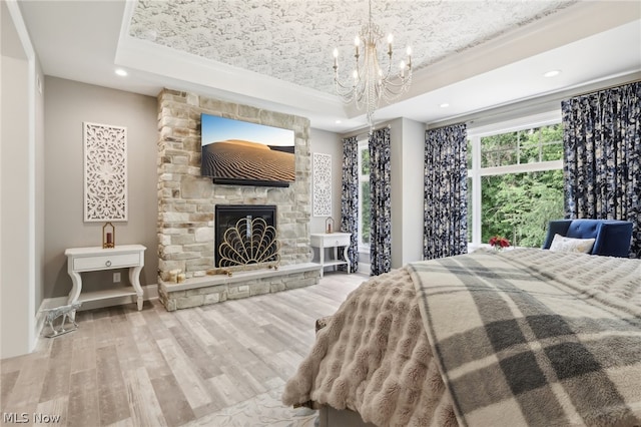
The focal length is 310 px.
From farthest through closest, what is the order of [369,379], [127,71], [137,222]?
[137,222]
[127,71]
[369,379]

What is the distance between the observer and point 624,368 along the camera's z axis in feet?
2.27

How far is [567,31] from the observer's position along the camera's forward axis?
2.63 m

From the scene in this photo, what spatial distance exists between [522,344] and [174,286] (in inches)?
133

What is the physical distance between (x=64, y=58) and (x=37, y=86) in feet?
1.16

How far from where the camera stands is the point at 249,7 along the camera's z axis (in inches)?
102

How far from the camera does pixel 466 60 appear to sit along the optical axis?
3.35 m

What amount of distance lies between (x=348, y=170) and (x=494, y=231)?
257cm

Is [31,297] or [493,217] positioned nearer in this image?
[31,297]

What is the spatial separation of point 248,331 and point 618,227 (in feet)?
11.4

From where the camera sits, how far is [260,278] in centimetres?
407

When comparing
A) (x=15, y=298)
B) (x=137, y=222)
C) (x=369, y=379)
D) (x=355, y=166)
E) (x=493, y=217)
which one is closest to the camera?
(x=369, y=379)

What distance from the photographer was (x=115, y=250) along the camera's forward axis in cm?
327

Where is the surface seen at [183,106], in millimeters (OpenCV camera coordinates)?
(-1620, -1264, 3729)

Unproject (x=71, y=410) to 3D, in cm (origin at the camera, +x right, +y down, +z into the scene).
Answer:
(-138, 109, 174)

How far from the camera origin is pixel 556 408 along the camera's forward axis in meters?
0.70

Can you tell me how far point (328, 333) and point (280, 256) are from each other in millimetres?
3177

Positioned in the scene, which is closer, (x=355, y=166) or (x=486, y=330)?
(x=486, y=330)

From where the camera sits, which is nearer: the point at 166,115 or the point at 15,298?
the point at 15,298

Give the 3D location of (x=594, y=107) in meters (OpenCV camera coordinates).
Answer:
(2.92, -1.12, 3.35)

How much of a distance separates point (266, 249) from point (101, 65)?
9.07 ft

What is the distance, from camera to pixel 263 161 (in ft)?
14.1

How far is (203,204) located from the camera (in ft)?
12.8
